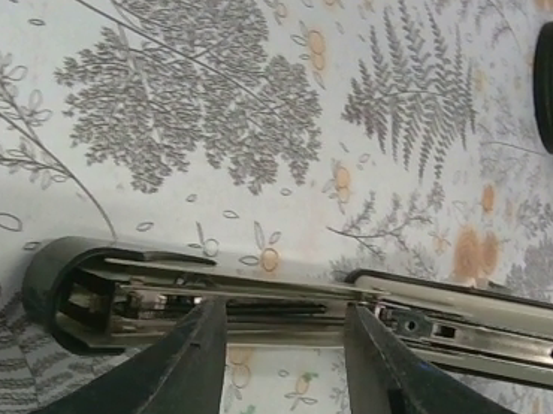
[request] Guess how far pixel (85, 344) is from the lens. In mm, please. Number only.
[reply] 154
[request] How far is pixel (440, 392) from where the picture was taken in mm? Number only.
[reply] 87
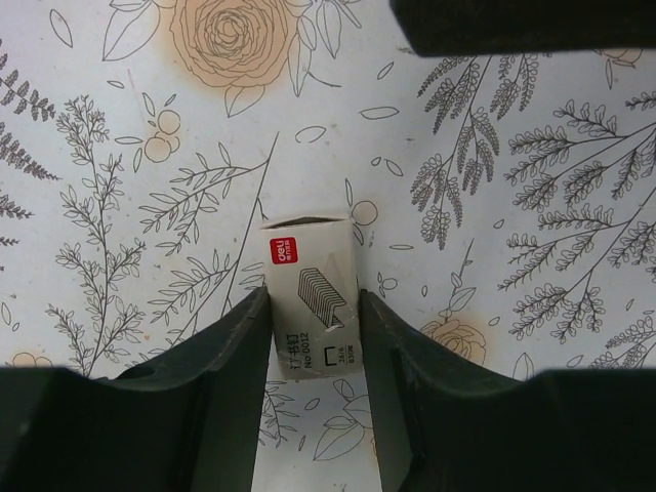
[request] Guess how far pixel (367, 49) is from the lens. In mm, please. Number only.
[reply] 133
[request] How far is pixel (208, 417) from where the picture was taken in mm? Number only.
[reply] 62
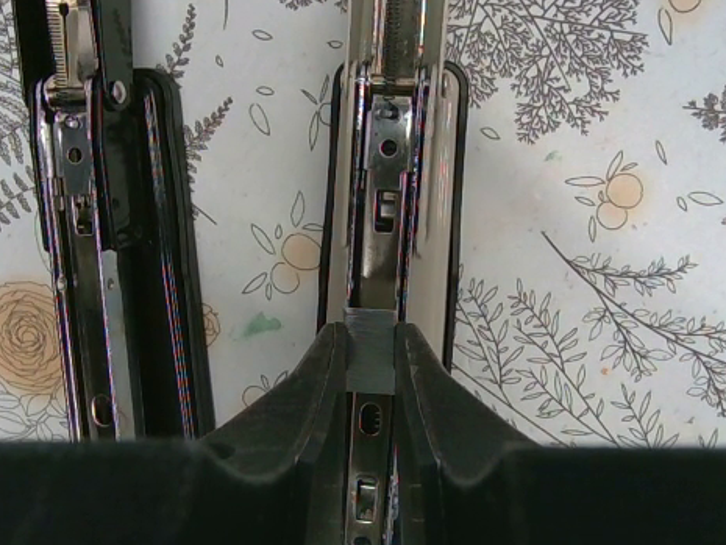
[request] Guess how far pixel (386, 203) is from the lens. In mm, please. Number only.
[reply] 151
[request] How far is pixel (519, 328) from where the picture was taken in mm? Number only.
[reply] 181
